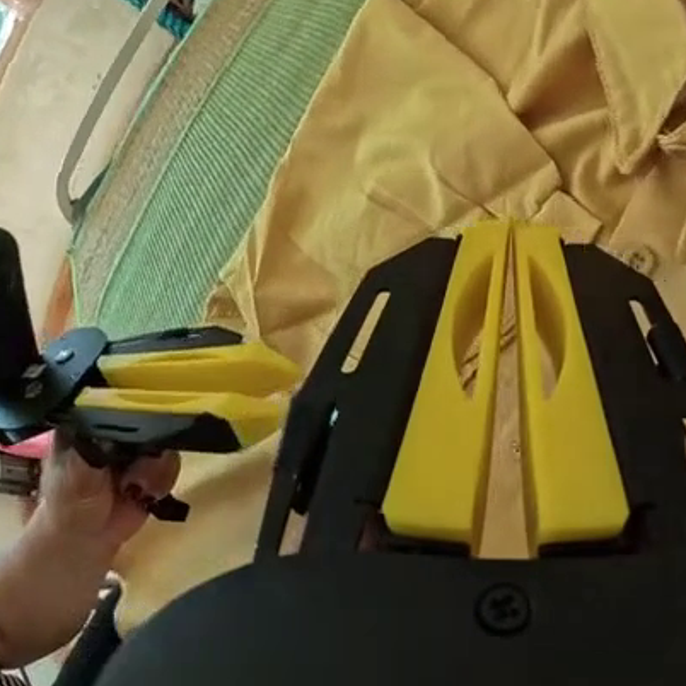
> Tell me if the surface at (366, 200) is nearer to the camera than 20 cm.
No
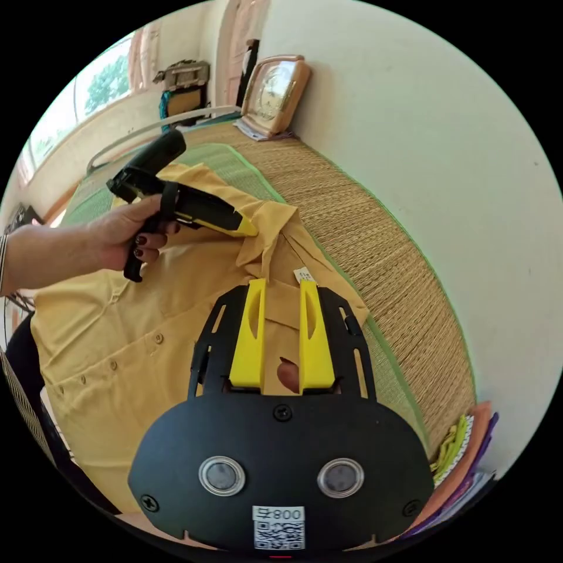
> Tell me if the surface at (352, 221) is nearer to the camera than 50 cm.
Yes
